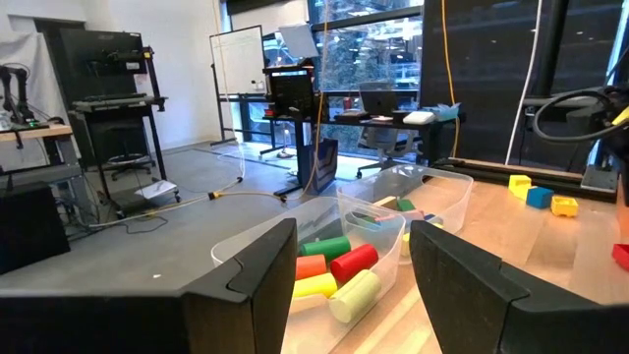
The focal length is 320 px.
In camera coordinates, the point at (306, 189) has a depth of 305.2cm.
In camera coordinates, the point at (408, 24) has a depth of 308.3cm.
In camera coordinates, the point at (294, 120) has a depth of 250.0cm.
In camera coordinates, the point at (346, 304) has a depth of 31.7cm.
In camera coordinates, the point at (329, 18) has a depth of 358.9cm.
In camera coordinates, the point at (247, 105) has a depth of 475.3cm.
